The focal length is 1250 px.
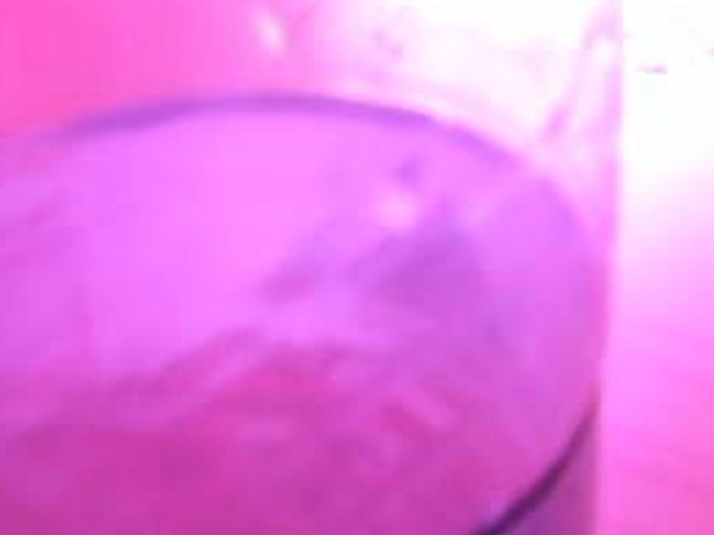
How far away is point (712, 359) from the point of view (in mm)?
285

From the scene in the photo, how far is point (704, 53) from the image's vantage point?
1.336 ft

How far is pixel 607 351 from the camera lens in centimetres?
28.9

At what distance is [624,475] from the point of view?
0.843 feet

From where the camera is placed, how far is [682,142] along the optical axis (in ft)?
1.193

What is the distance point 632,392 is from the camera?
0.277 m
